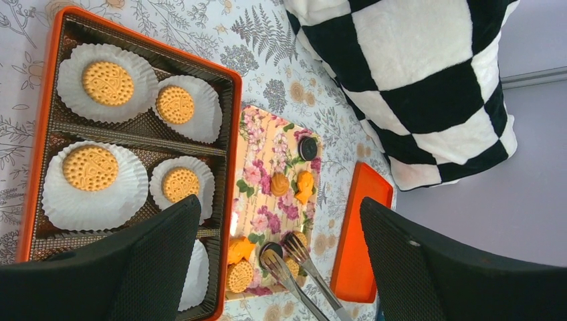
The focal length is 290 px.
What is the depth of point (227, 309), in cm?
43.4
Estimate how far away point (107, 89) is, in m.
0.308
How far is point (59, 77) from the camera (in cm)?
27.6
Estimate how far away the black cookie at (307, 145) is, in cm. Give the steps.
Real size ≈ 4.5 cm
Endpoints: (307, 137), (307, 160)
Size in the image = 160 - 137 = 23 px
Distance from the camera = focal length * real size / size in the image = 290 * 4.5 / 23 = 56.7 cm
